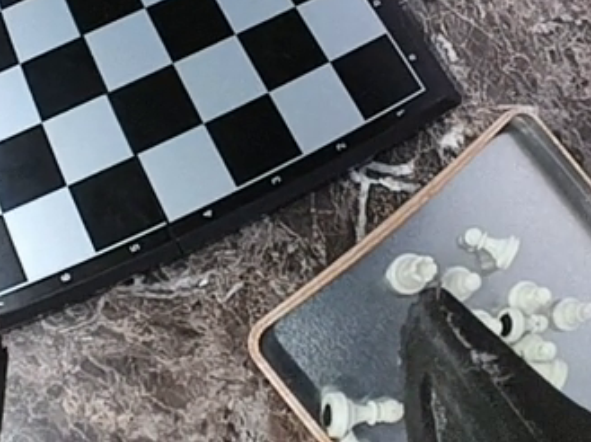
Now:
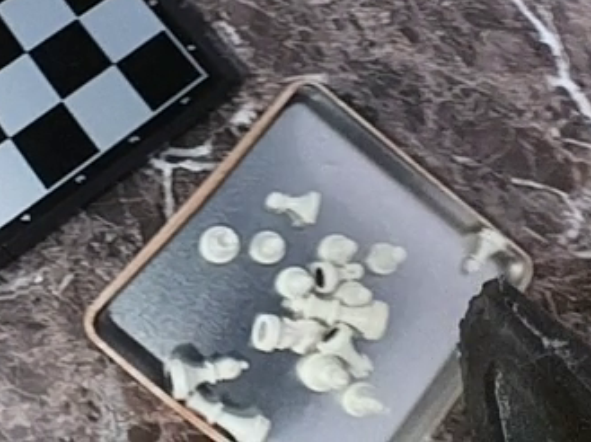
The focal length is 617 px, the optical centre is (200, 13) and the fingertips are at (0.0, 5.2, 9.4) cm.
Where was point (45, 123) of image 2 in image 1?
[246, 113]
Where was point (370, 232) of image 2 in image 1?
[561, 284]
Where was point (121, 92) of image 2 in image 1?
[333, 93]
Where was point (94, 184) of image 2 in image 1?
[288, 188]
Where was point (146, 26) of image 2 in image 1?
[367, 26]
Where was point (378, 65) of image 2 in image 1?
[588, 106]
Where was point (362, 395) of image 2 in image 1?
out of view
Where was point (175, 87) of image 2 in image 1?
[391, 96]
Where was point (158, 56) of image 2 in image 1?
[377, 61]
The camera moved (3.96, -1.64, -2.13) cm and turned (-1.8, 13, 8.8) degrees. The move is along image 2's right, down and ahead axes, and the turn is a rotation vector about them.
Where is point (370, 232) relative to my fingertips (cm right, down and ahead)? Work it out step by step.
Same point in image 1: (561, 284)
Lens distortion: too large to triangulate
Estimated depth ≈ 29.0 cm
Right of the camera ≈ 8.6 cm
Down from the camera ≈ 11.0 cm
Offset = (right, down, depth) − fingertips = (8.6, 11.0, 29.0) − (0.0, 5.2, 9.4) = (8.6, 5.8, 19.6) cm
Is that point where the fingertips would close? no
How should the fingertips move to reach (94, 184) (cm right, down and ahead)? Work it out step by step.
Same point in image 1: (288, 188)
Lens distortion: too large to triangulate
Estimated depth ≈ 27.5 cm
Right of the camera ≈ -4.9 cm
Down from the camera ≈ 7.9 cm
Offset = (right, down, depth) − fingertips = (-4.9, 7.9, 27.5) − (0.0, 5.2, 9.4) = (-4.9, 2.7, 18.1) cm
Is that point where the fingertips would close? no
